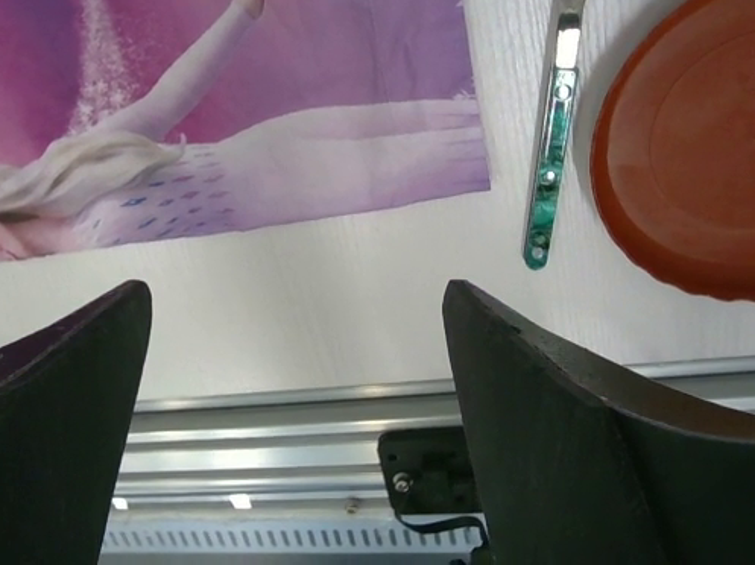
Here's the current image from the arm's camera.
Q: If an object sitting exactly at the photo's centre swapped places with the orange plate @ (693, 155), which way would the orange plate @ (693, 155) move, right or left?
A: Left.
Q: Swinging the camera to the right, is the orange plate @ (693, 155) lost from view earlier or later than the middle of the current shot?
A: Later.
